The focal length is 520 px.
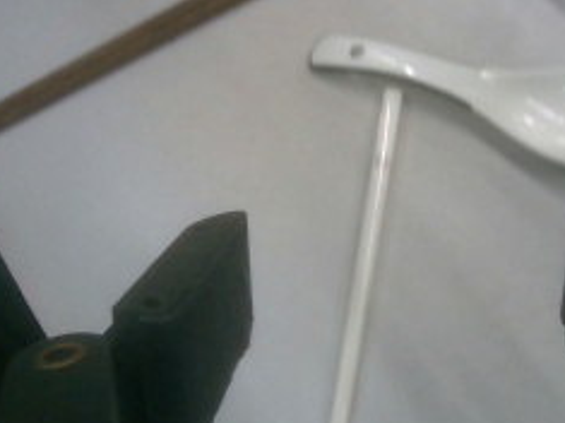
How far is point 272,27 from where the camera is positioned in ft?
0.728

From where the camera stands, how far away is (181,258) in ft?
0.282

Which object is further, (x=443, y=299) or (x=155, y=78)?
(x=155, y=78)

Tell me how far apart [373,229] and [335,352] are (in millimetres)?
46

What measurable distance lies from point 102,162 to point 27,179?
0.092 feet

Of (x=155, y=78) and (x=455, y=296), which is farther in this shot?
(x=155, y=78)

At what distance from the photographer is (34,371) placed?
0.222 ft

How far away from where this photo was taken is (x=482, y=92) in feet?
0.617

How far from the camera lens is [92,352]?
7.0cm

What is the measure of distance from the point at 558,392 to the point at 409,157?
9.9 cm

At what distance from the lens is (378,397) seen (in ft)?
0.564

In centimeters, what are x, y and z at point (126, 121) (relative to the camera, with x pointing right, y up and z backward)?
(-6.0, 3.5, -21.6)

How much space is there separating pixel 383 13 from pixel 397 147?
0.206 ft

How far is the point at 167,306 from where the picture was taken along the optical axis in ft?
0.237

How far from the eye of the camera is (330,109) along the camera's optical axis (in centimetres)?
20.7

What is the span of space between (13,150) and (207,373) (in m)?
0.172

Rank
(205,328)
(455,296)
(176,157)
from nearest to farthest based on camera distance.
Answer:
(205,328)
(455,296)
(176,157)

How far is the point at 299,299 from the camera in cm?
18.6

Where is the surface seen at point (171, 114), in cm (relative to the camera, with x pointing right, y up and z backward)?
(-4.3, 3.9, -21.5)

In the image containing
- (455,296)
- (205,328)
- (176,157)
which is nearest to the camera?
(205,328)

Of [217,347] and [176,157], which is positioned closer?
[217,347]

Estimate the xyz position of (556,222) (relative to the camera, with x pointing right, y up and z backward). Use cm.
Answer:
(10.2, -0.4, -18.1)

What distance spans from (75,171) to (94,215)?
2.0cm
